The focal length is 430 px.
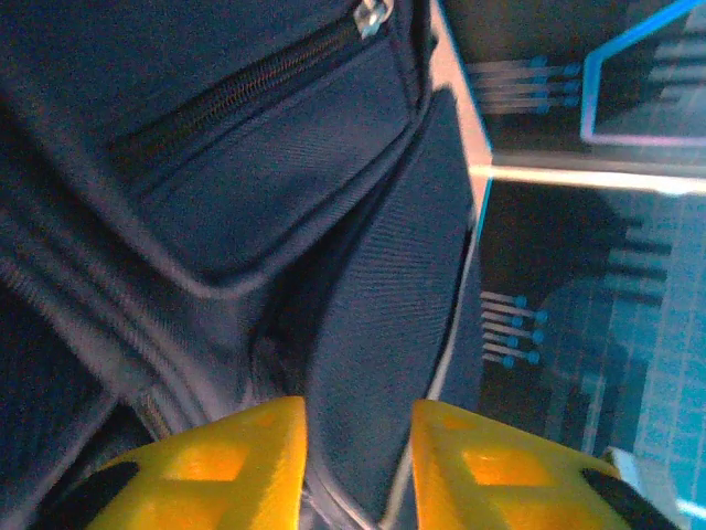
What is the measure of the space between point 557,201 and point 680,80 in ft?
0.953

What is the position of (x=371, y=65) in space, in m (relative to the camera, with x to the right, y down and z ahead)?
(0.009, -0.093, 0.200)

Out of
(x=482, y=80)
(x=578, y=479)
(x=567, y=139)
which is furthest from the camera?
(x=567, y=139)

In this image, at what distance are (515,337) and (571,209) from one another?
252mm

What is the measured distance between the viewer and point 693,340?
2.168 ft

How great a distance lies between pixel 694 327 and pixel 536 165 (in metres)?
0.365

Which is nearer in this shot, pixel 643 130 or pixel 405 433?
pixel 405 433

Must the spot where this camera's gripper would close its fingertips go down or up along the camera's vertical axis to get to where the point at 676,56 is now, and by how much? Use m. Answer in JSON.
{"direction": "up", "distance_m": 0.269}

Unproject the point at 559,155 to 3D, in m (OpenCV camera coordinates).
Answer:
(0.369, -0.194, 0.760)

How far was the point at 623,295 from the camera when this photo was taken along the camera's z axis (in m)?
0.712

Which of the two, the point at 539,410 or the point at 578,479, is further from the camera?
the point at 539,410

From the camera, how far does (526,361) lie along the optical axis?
0.758 meters

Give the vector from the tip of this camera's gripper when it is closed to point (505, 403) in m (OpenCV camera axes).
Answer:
(0.271, 0.214, 0.669)

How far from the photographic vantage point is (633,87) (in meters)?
0.546

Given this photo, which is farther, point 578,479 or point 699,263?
point 699,263

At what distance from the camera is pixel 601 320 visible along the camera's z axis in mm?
719

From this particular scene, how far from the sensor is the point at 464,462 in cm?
6.6

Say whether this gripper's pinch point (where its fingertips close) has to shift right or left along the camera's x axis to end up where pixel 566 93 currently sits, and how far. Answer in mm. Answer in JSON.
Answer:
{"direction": "right", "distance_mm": 296}

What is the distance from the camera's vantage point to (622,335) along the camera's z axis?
2.305ft

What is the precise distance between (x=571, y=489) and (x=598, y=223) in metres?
0.803

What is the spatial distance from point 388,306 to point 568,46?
0.473 metres

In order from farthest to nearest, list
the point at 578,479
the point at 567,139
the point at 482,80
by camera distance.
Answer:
1. the point at 567,139
2. the point at 482,80
3. the point at 578,479

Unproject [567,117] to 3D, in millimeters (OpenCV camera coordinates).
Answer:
(326, -223, 647)

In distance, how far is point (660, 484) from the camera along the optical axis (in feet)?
0.612

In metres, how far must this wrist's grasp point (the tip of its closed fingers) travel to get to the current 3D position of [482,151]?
0.705

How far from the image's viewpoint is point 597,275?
734 mm

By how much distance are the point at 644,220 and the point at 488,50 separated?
415mm
